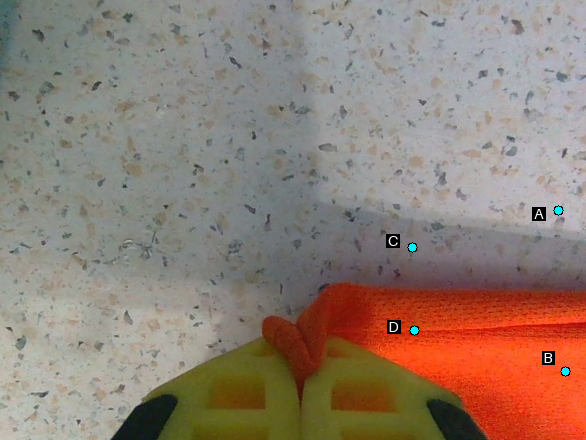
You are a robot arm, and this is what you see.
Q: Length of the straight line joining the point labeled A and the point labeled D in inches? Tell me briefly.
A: Approximately 2 in.
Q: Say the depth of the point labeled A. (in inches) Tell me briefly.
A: Roughly 4 in from the viewpoint.
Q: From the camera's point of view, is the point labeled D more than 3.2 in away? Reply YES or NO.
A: YES
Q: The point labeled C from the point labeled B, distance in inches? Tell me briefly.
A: Around 2 in.
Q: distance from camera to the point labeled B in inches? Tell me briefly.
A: 4 in.
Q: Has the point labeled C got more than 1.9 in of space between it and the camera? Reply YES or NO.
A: YES
